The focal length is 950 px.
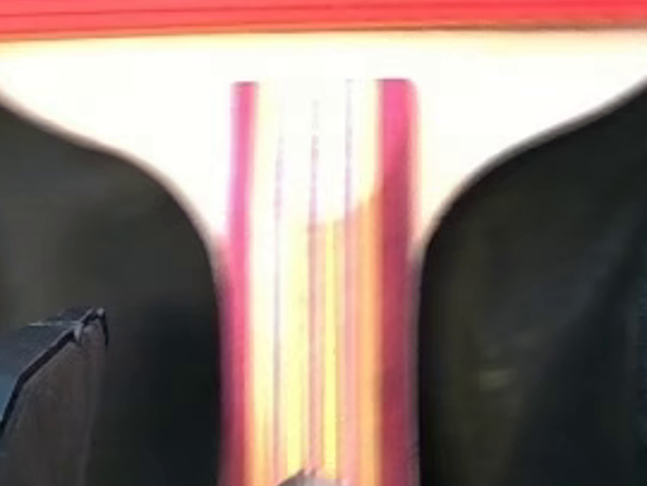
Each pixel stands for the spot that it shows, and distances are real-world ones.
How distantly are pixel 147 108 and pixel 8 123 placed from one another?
0.02 m

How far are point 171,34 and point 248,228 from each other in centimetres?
3.2

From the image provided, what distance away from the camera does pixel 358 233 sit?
0.421 feet

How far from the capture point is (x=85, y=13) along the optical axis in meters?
0.14

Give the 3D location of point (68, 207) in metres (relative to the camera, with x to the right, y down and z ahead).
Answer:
(-0.039, -0.005, 0.142)

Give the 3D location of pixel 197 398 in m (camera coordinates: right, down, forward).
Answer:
(-0.018, 0.022, 0.132)

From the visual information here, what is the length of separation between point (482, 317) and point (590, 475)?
0.081 feet

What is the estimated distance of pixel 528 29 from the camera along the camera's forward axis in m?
0.13

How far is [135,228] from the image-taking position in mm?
140

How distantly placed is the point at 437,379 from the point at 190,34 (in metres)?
0.06

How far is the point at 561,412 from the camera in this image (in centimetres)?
12.3

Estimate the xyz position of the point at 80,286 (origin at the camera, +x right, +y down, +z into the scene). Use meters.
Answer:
(-0.036, 0.006, 0.140)

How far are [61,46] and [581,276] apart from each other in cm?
8.1

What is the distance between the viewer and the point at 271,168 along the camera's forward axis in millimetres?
132

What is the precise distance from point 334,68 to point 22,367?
6.3cm

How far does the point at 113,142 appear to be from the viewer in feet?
0.45

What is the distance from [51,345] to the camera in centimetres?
10.3

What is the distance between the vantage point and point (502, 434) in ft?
0.40
